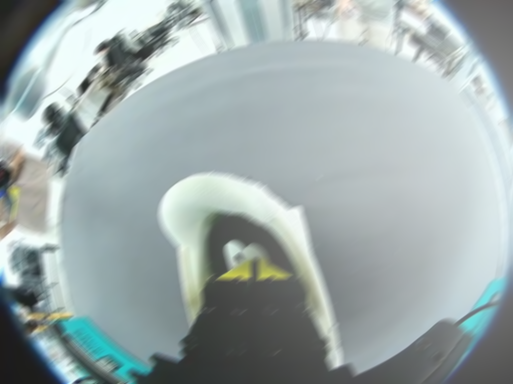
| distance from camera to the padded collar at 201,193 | 6.4 cm. |
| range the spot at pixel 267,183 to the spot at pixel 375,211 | 12.3 cm. |
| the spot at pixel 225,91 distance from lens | 22.9 cm. |
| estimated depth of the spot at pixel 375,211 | 14.6 cm. |
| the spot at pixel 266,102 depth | 20.7 cm. |
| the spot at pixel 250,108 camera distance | 21.0 cm. |
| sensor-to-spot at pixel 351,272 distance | 13.6 cm. |
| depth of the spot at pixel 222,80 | 24.0 cm. |
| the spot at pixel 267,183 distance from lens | 17.8 cm. |
